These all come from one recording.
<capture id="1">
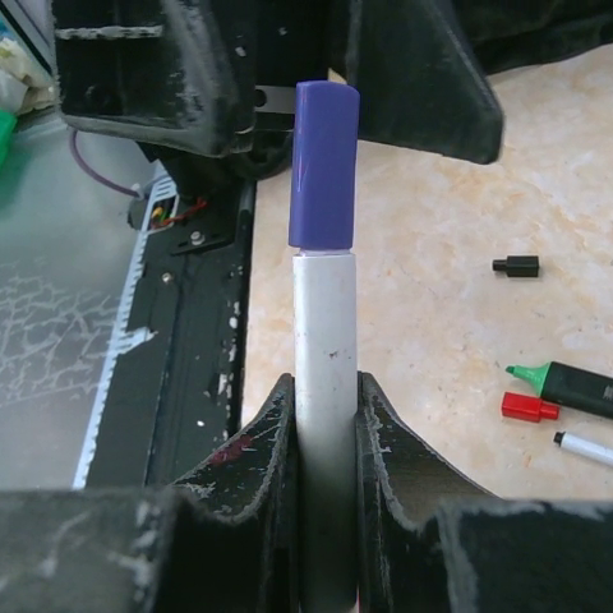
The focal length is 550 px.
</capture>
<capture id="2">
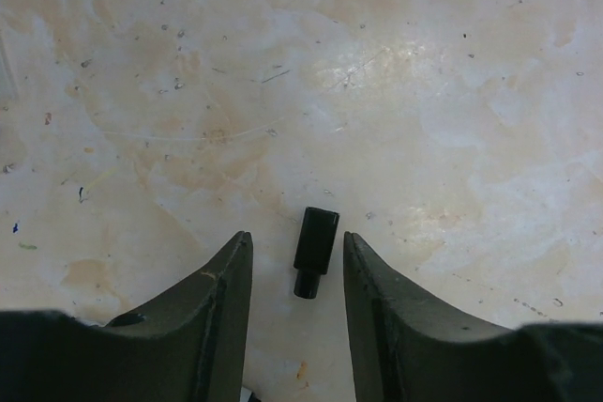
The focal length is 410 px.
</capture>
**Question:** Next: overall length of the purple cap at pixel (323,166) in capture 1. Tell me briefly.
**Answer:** Probably 3.0 centimetres.

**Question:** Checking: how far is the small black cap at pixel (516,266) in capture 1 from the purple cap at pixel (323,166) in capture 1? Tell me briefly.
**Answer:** Approximately 33.7 centimetres.

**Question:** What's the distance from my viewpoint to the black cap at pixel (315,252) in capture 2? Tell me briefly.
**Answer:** I'd estimate 15.5 centimetres.

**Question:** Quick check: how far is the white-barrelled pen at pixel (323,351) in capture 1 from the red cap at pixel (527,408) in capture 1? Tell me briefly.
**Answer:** About 27.2 centimetres, straight-line.

